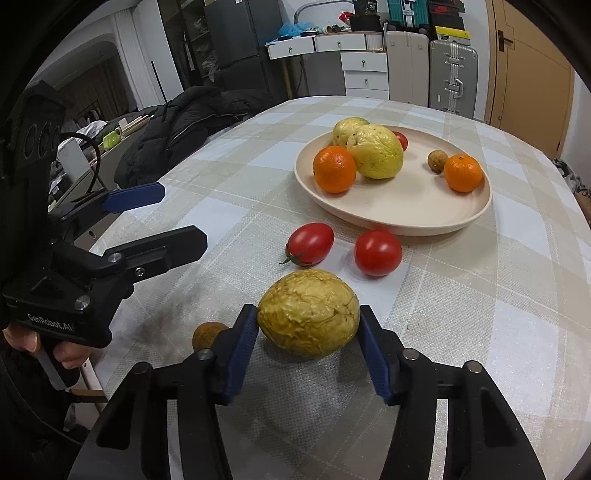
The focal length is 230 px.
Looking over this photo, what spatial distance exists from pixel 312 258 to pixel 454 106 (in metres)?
1.883

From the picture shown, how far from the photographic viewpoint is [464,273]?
0.140 meters

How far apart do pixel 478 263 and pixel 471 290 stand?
28 millimetres

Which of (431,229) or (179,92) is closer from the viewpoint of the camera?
(431,229)

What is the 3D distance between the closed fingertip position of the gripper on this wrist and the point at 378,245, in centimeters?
6.2

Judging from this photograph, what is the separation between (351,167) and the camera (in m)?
0.184

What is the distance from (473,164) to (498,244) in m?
0.082

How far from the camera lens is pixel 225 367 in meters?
0.069

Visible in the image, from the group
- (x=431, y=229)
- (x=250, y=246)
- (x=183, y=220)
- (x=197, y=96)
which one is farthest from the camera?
(x=197, y=96)

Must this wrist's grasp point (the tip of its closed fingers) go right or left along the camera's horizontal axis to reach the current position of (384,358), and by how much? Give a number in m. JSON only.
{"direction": "right", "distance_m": 0.028}

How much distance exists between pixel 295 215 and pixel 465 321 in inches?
6.45

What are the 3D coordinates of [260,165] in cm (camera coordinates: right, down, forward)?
(-6.1, -11.9, 28.1)

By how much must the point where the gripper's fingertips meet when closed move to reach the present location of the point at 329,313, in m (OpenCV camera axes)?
(0.009, -0.012, -0.036)

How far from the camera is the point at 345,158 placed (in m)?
0.180

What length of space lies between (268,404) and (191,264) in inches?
5.39

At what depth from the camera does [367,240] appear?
141 mm

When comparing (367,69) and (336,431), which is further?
(367,69)

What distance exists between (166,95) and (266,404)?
148.27 inches

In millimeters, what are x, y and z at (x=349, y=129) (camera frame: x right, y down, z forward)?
(46, -135, 213)

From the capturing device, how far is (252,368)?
0.404 feet

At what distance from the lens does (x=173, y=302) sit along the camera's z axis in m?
0.162

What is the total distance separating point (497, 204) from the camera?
0.180m

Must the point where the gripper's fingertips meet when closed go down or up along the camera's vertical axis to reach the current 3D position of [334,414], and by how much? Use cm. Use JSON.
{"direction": "down", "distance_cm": 5.0}

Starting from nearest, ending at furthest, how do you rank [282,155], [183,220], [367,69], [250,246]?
1. [250,246]
2. [183,220]
3. [282,155]
4. [367,69]

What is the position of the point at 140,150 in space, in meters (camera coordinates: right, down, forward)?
(-0.562, -0.355, 0.556)

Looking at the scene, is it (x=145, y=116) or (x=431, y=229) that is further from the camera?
(x=145, y=116)

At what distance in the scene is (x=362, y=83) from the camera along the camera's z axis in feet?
4.705
